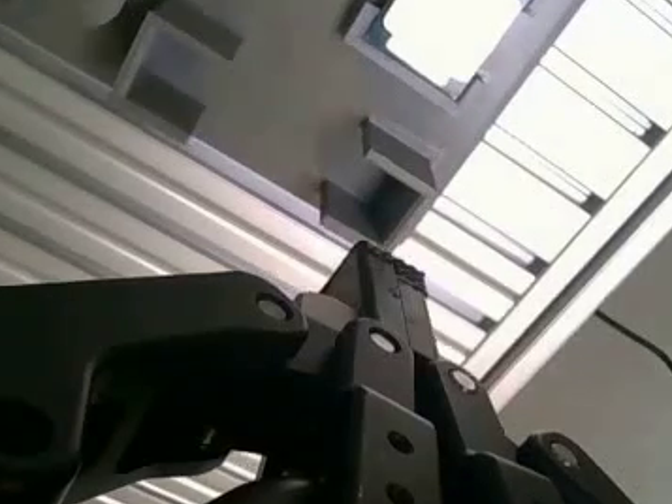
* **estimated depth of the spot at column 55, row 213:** 35cm.
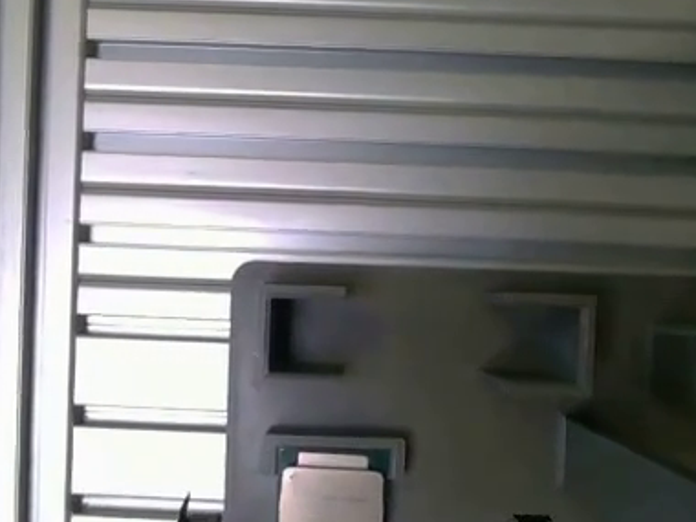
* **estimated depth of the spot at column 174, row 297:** 31cm.
